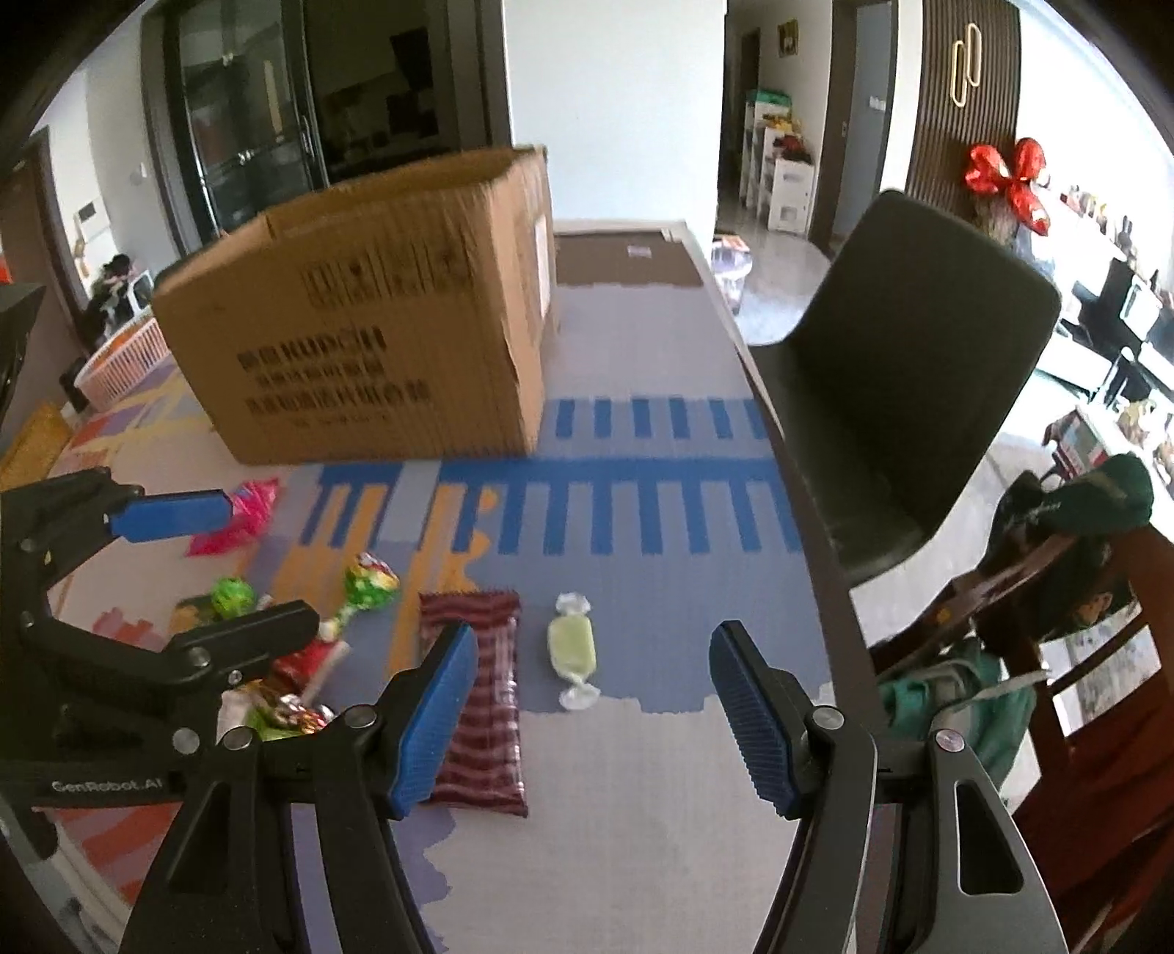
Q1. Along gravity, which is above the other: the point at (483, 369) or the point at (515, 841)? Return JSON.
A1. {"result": "point at (483, 369)"}

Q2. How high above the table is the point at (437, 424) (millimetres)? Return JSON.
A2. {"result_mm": 30}

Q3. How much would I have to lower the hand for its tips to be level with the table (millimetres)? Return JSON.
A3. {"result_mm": 56}

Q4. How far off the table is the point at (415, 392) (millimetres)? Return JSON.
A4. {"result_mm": 53}

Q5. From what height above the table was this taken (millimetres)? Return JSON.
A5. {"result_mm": 180}

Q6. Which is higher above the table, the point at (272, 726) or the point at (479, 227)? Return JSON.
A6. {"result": "point at (479, 227)"}

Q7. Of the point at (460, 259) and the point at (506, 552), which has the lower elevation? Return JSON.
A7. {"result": "point at (506, 552)"}

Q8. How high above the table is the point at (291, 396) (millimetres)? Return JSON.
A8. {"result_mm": 59}

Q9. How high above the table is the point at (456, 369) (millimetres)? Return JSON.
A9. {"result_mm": 66}

